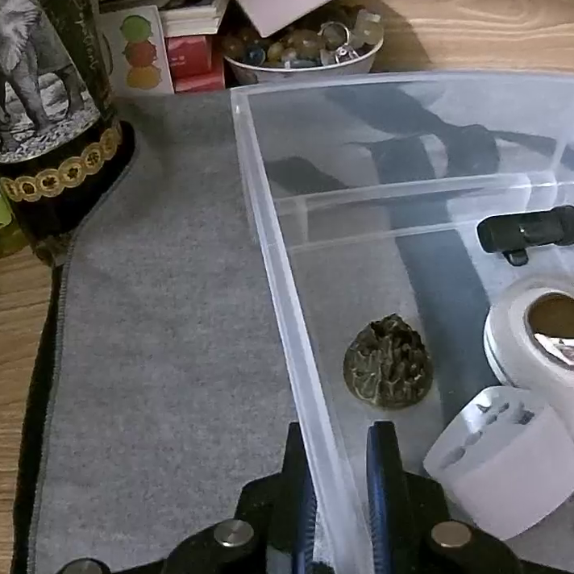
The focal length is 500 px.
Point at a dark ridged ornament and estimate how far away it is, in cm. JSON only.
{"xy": [389, 362], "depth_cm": 16.8}
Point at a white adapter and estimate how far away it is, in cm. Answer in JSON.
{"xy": [514, 471], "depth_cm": 12.7}
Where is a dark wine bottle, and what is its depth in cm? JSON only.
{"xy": [22, 60], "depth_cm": 14.4}
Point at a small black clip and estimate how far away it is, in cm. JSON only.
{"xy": [530, 233], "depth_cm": 20.8}
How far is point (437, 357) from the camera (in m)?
0.192
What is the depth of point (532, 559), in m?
0.145
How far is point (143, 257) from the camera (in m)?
0.219
